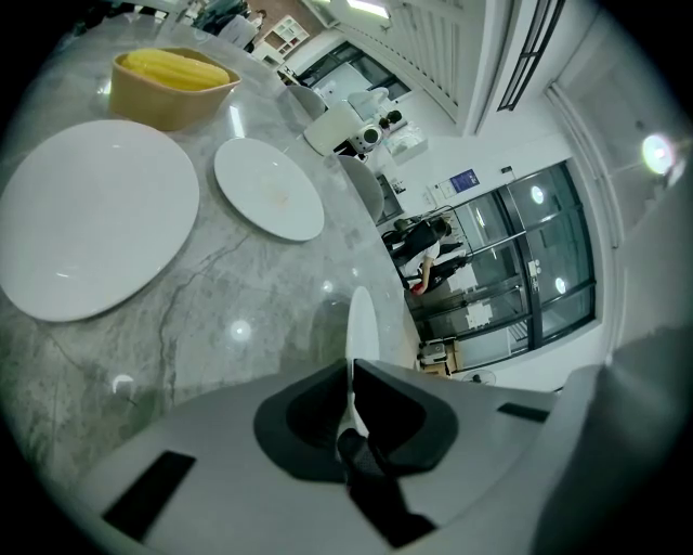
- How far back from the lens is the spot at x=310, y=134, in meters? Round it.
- around 0.30 m
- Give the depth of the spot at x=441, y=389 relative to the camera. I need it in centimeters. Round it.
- around 6 cm
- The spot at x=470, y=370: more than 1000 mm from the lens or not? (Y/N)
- Y
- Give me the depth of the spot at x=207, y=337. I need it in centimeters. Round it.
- around 8 cm
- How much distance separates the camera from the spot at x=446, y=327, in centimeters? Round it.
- around 299 cm
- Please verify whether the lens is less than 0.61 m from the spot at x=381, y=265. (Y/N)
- Y
